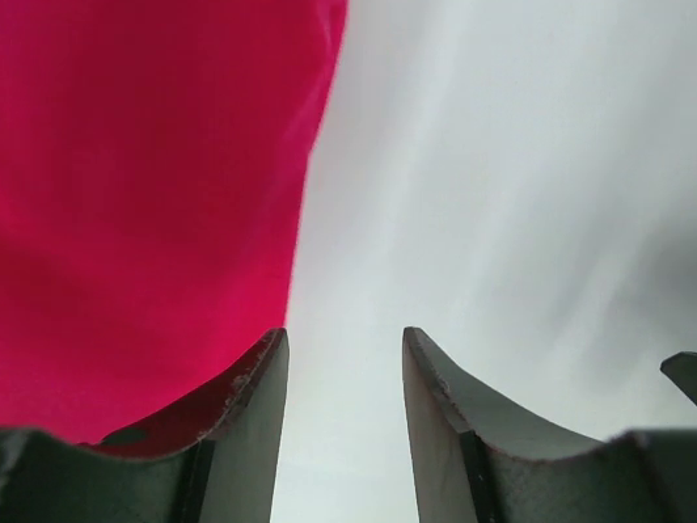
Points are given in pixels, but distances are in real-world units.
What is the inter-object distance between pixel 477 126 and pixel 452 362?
137mm

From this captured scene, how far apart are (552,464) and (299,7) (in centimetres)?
18.0

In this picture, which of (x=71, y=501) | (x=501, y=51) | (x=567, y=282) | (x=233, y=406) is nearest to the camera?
(x=71, y=501)

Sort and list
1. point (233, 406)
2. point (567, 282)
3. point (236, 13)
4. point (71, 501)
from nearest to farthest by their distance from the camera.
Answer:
point (71, 501) → point (233, 406) → point (236, 13) → point (567, 282)

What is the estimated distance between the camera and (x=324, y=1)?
0.604 ft

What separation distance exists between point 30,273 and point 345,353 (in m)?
0.14

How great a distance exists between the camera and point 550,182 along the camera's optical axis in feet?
0.77

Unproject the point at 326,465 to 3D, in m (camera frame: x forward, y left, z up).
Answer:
(0.271, 0.012, -0.110)

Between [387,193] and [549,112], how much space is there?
79 mm

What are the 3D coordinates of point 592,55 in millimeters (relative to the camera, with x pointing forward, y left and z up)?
(219, -104, 87)

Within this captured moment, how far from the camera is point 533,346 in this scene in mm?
268

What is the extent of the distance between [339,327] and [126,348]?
0.09 metres

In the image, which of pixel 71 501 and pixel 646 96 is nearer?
pixel 71 501

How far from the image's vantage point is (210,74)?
18.7 cm

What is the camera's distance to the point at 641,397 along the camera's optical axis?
0.30 meters

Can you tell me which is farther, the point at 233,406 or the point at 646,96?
the point at 646,96

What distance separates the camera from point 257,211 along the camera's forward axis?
0.21 m

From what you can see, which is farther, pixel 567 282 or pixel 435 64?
pixel 567 282

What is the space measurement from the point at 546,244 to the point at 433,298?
0.06m

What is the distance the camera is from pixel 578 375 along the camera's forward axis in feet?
0.92

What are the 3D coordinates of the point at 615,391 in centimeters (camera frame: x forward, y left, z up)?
(29.0, -15.4, -7.5)

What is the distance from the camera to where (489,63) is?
8.33 inches

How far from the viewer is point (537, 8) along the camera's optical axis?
0.21 meters
